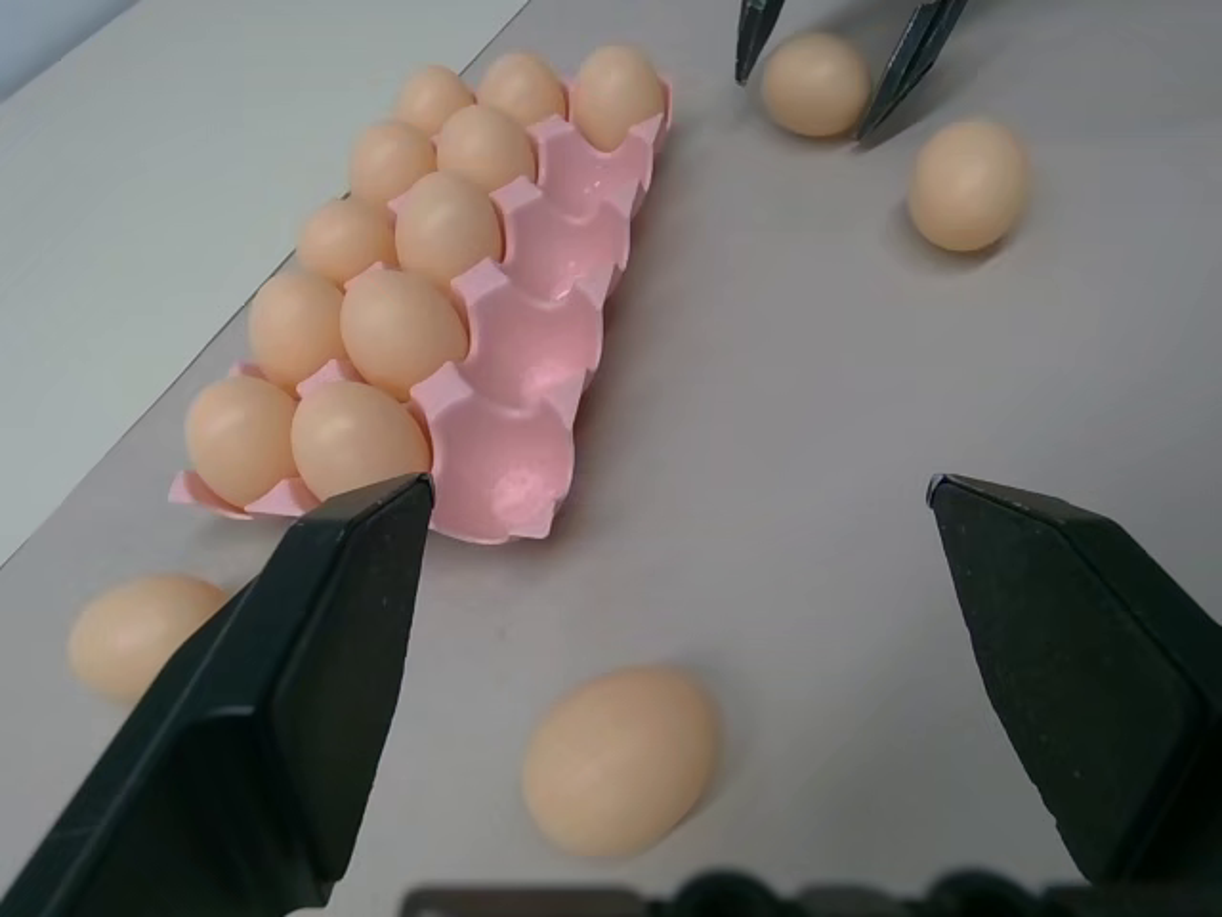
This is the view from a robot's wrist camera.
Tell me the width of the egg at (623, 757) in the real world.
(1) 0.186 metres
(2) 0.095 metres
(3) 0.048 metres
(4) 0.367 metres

3

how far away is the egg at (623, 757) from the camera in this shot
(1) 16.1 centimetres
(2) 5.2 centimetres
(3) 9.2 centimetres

1

